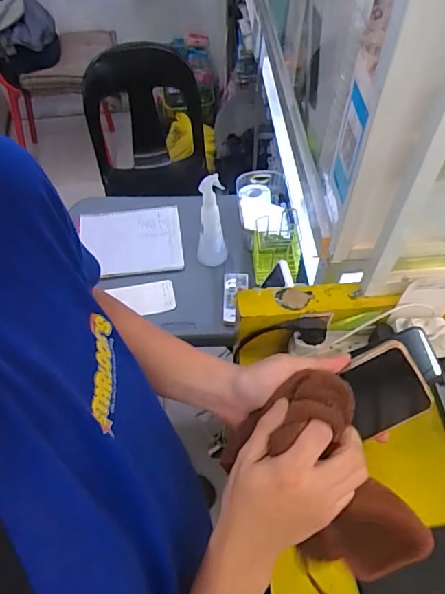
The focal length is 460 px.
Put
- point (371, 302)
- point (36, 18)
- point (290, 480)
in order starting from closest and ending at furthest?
point (290, 480) < point (371, 302) < point (36, 18)

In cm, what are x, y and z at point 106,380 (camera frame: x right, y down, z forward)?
(-8.0, 5.8, 31.9)

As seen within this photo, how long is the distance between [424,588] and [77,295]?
556mm

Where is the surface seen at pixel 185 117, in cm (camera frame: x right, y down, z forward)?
(-16.8, -80.8, 208.3)

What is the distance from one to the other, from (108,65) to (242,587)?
142.8 centimetres

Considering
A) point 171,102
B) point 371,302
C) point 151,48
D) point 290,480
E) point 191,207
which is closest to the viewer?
point 290,480

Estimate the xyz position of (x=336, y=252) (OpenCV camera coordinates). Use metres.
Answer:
(0.173, -0.067, 0.705)

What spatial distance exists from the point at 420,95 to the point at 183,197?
763mm

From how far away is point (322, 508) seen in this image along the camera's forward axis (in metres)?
0.38

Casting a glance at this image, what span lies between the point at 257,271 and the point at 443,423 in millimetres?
508

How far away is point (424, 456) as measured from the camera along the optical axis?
2.152 feet

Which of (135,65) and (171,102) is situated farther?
(171,102)

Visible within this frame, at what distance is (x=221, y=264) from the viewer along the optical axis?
1.08m

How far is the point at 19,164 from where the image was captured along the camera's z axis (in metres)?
0.29

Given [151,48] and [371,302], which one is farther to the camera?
[151,48]

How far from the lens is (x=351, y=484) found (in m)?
0.38

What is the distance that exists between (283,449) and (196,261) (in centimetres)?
73.1

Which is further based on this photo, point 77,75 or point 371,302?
point 77,75

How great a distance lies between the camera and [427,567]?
22.86 inches

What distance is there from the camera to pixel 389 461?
2.115 ft

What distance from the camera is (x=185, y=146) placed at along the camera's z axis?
1.90m

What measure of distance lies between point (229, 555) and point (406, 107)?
0.50 m

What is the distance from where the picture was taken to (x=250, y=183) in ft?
3.81
